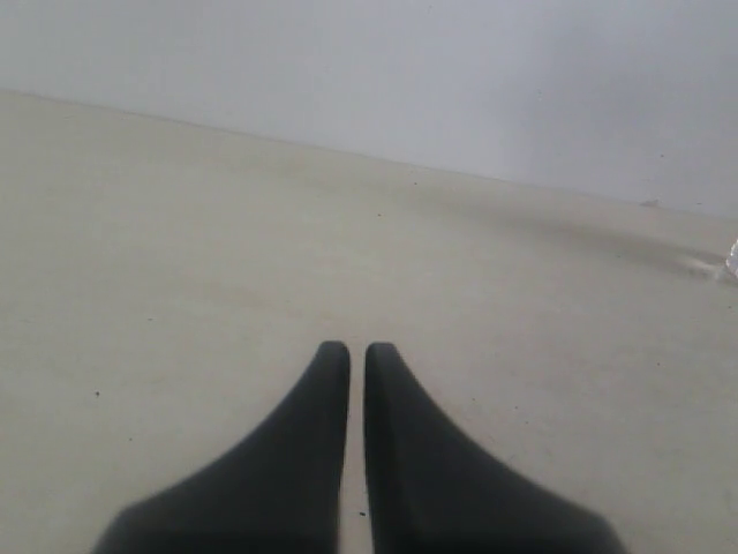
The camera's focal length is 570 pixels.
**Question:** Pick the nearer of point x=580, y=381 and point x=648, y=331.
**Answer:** Point x=580, y=381.

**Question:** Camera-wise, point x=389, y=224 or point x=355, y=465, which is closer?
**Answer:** Point x=355, y=465, I think.

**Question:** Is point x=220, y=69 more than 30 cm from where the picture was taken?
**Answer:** Yep

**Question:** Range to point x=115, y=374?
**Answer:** Estimated at 33.3 cm.

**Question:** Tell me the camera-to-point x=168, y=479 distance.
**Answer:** About 28.5 cm.

